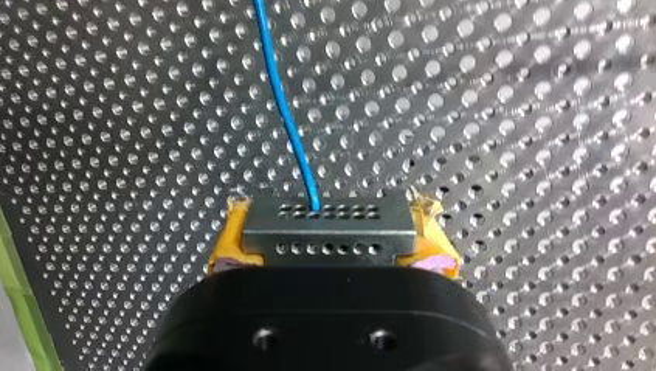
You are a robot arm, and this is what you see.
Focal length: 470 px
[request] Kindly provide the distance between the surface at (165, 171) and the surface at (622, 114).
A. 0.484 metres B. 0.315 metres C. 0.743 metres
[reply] B.
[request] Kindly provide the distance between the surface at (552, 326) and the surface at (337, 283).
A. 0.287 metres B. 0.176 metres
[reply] A.
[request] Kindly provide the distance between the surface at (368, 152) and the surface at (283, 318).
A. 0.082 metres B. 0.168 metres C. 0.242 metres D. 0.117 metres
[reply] C.
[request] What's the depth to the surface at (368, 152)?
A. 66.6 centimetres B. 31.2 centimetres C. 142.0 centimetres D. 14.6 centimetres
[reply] B.
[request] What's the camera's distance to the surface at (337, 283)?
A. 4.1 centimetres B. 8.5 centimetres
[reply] B.
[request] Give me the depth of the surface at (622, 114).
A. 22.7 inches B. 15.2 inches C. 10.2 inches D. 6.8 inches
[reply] C.
